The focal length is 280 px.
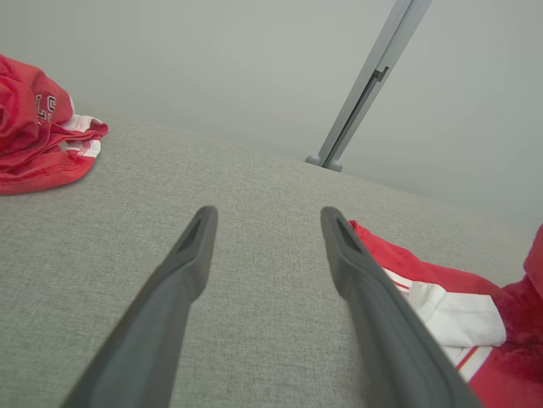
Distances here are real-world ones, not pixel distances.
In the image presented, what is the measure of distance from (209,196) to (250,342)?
0.157 meters

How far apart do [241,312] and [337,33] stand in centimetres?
58.3

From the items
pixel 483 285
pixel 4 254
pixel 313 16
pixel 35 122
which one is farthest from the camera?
pixel 313 16

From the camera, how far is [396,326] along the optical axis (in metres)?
0.061

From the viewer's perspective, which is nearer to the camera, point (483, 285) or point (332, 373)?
point (332, 373)

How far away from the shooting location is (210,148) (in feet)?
1.299

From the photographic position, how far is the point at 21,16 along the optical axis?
1.802 feet

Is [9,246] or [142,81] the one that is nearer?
[9,246]

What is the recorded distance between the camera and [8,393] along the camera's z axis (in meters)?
0.146

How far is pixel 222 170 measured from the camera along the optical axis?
0.356 metres

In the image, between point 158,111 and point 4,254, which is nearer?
point 4,254

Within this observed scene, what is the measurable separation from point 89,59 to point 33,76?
465 millimetres

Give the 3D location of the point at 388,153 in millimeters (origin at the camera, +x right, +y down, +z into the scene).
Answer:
(325, -139, 754)

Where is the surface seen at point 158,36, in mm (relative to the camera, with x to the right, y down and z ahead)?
(-241, -357, 574)

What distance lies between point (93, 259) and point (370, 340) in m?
0.220

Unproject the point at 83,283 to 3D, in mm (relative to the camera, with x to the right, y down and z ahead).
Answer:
(-135, 57, 199)

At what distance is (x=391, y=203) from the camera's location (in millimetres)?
433

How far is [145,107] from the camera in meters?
0.677

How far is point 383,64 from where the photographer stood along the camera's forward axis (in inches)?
23.87

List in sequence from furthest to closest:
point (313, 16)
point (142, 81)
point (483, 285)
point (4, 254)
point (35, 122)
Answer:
point (142, 81) > point (313, 16) > point (483, 285) > point (35, 122) > point (4, 254)

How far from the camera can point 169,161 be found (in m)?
0.337

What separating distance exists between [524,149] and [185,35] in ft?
3.034

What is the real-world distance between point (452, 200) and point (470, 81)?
374 mm
